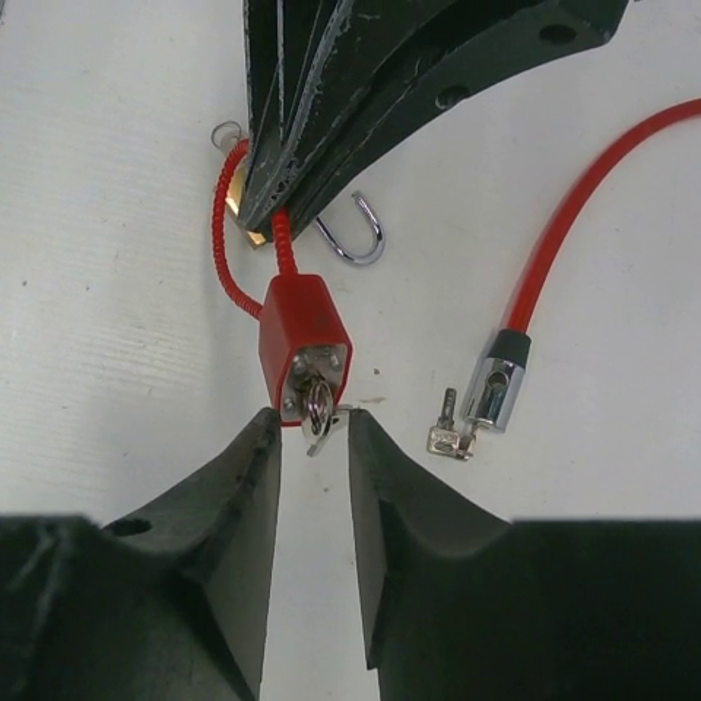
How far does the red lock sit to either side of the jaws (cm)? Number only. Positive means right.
-0.3
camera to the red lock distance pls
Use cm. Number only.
14.5
